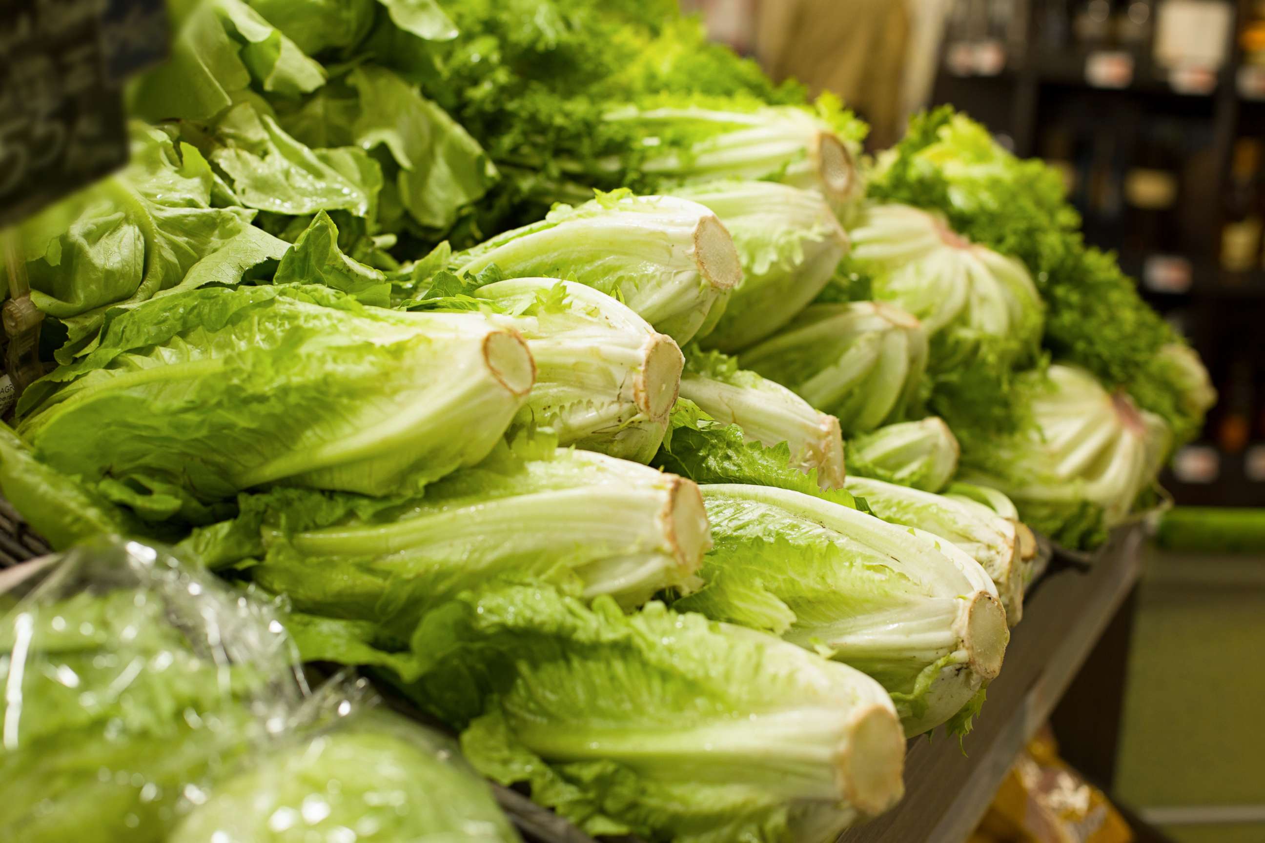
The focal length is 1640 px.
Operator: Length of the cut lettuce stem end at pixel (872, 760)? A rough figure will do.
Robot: 5 centimeters
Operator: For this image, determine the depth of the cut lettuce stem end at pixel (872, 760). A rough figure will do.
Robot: 70 centimeters
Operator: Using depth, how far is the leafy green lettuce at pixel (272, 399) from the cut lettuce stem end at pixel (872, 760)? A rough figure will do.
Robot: 30 centimeters
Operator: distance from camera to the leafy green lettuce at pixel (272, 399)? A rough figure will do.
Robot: 71 centimeters
